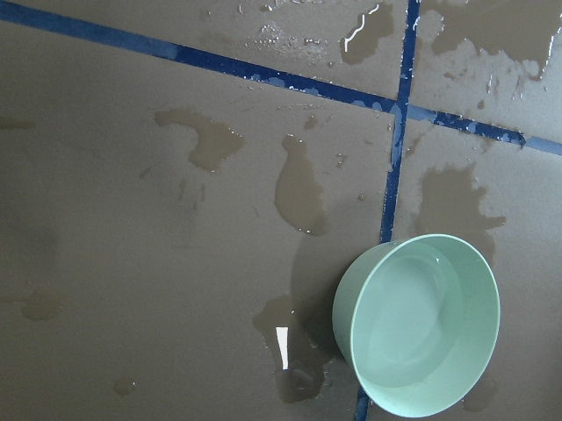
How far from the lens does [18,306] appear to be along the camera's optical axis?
216 mm

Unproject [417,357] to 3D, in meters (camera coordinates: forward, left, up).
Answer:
(0.300, -0.100, -0.106)

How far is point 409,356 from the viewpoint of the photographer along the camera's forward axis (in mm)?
299

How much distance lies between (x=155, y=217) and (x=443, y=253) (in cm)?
19.4

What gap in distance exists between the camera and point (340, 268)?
286 mm

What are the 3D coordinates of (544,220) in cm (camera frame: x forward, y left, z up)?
(35.8, -23.1, -0.7)

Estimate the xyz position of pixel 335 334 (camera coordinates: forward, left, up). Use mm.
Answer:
(275, -36, -82)

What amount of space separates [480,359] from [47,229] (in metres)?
0.29

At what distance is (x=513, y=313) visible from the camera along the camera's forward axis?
350 mm

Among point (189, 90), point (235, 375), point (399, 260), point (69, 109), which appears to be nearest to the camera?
point (69, 109)

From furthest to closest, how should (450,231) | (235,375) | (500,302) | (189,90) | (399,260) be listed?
1. (500,302)
2. (450,231)
3. (399,260)
4. (235,375)
5. (189,90)

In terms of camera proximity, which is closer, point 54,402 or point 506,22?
point 54,402

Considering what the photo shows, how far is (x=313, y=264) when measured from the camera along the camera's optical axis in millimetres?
278

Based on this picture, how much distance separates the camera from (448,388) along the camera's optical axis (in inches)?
11.16

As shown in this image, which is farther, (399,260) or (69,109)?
(399,260)

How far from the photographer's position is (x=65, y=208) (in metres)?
0.22

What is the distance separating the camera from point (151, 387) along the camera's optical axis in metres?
0.24

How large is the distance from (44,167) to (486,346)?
302 mm

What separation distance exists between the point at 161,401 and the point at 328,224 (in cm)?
15.3

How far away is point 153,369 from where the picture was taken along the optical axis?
0.798 ft

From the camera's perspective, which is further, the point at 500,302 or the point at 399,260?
the point at 500,302

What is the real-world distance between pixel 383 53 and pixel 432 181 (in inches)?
3.98

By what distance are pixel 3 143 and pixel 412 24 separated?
0.27 metres
